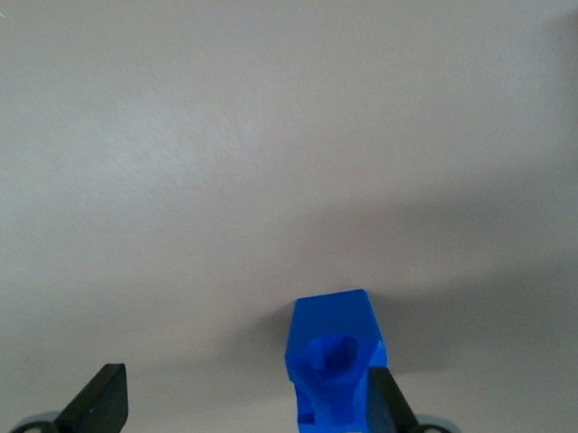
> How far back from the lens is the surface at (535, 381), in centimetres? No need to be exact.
Depth: 26 centimetres.
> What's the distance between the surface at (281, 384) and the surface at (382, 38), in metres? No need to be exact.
It's about 0.22 metres.
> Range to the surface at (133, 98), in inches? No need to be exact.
The camera is 10 inches from the surface at (133, 98).
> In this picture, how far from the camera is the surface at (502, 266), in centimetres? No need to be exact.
The depth is 25 centimetres.
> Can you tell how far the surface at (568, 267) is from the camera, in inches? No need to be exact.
I'd estimate 10 inches.
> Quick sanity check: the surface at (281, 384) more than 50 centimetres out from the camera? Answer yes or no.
No
